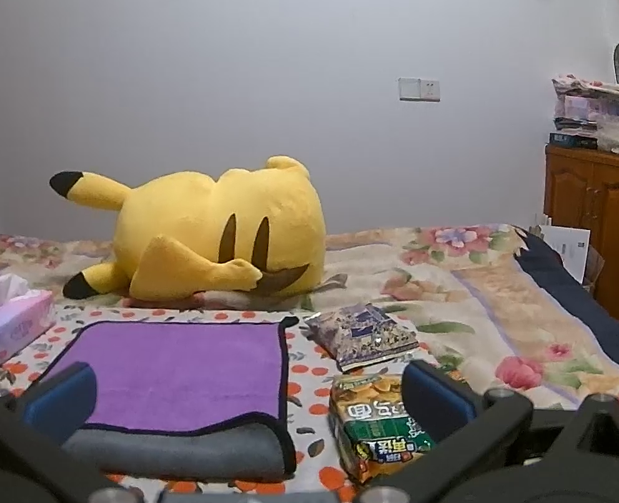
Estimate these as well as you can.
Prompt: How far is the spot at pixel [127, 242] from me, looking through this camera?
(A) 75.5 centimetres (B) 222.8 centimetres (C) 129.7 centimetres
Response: (A)

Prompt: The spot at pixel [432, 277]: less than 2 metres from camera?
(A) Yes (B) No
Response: (A)

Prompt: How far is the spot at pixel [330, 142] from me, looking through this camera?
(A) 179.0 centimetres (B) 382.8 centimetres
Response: (A)

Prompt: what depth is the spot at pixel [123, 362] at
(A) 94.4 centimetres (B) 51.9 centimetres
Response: (B)

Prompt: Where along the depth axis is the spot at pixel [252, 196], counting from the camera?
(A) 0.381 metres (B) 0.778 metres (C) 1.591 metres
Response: (B)

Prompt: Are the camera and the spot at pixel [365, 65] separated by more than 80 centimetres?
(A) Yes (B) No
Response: (A)

